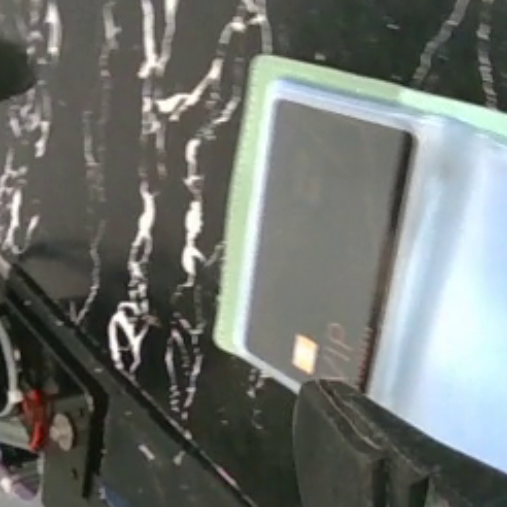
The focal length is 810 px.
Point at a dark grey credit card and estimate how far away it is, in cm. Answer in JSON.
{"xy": [336, 165], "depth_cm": 23.0}
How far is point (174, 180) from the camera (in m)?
0.32
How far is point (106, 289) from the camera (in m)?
0.38
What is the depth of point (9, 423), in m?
0.49
